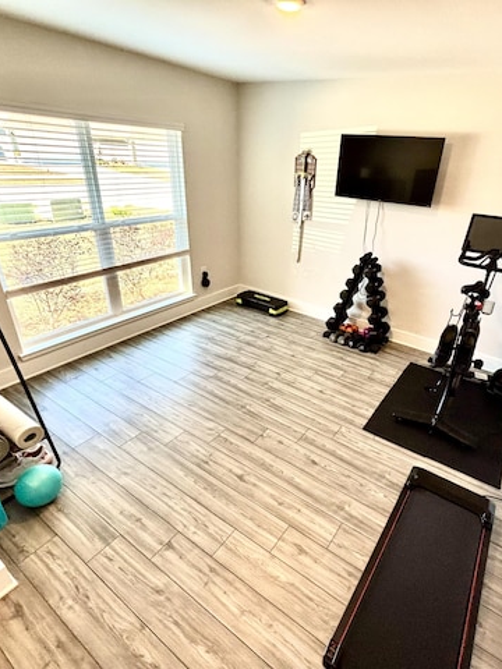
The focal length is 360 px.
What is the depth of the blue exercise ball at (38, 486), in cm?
184.6
